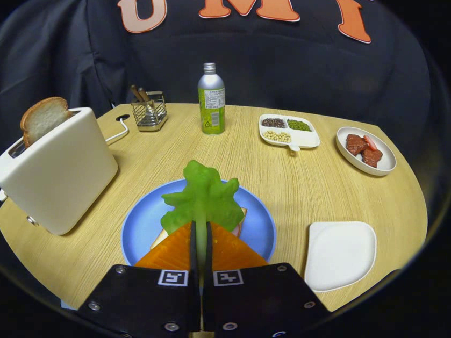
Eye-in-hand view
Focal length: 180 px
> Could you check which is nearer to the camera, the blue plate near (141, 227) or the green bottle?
The blue plate
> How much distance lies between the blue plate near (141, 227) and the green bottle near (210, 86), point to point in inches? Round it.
14in
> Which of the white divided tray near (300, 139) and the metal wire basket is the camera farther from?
The metal wire basket
